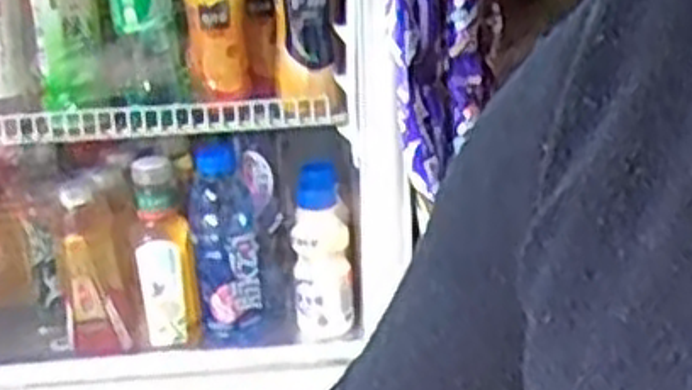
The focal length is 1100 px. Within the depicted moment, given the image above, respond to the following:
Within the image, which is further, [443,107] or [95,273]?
[95,273]

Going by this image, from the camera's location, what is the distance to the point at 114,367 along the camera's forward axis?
107.7 centimetres

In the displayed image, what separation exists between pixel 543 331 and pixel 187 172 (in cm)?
91.8

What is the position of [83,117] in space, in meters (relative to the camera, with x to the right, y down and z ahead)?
(-0.246, -0.072, 1.028)

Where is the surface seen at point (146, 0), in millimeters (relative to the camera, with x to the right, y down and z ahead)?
(-187, -182, 1023)

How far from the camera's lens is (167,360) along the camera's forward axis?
109.4 cm

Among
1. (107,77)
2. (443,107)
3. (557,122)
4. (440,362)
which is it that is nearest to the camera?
(557,122)

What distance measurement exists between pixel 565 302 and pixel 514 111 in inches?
2.47

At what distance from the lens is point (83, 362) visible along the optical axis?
107.3 centimetres

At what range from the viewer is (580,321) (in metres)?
0.236

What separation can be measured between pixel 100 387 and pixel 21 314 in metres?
0.149

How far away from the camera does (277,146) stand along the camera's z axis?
1.140 m

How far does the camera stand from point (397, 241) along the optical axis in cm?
104.7

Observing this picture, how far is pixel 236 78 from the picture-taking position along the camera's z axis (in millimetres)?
1082

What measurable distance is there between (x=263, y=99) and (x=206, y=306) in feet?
0.739

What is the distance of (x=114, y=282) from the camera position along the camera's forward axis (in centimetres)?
109.1

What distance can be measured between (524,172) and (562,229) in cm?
2.8

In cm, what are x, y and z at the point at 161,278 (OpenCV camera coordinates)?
(-18.5, 8.4, 110.9)

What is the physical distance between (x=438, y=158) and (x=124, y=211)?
1.149 feet

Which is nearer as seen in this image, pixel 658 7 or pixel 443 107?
pixel 658 7

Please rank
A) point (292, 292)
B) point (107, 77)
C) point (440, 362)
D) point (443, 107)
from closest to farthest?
point (440, 362)
point (443, 107)
point (107, 77)
point (292, 292)

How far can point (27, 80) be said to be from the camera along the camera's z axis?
1107 mm

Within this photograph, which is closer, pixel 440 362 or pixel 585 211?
pixel 585 211
